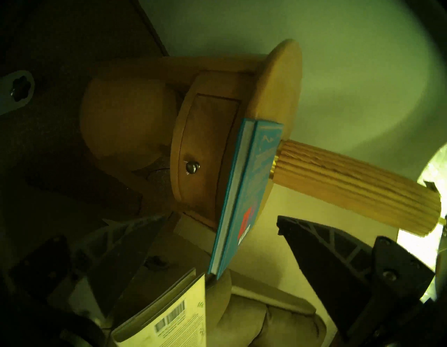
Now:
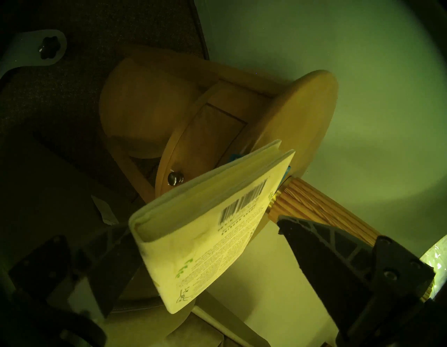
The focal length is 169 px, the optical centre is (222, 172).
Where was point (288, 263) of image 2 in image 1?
hidden
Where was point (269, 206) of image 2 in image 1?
[271, 172]
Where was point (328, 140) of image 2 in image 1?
[302, 101]
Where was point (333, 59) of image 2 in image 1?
[289, 25]
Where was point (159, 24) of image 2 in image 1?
[114, 36]
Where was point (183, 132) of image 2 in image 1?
[185, 126]
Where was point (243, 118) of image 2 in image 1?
[236, 98]
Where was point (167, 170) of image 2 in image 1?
[179, 163]
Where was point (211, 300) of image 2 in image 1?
[241, 277]
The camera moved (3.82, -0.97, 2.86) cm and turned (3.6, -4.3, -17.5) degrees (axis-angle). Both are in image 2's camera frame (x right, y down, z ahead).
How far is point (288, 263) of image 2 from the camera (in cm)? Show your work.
Match in image 1: hidden, so can't triangulate
Estimated depth ~ 100.6 cm
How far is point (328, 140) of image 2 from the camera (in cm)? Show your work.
Match in image 1: (302, 101)
Lens distortion: too large to triangulate
Estimated depth ~ 60.5 cm
